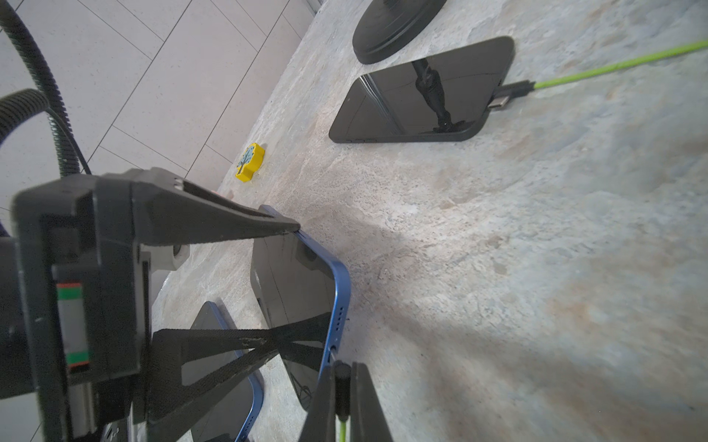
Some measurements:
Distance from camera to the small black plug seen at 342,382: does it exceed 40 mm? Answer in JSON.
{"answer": true}
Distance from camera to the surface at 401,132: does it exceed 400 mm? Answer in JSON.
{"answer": false}
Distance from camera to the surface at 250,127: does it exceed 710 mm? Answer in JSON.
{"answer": false}
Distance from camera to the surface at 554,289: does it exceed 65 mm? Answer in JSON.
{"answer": true}
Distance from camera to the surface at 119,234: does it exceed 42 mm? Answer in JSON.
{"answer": true}
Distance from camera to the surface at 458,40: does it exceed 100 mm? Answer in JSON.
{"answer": true}
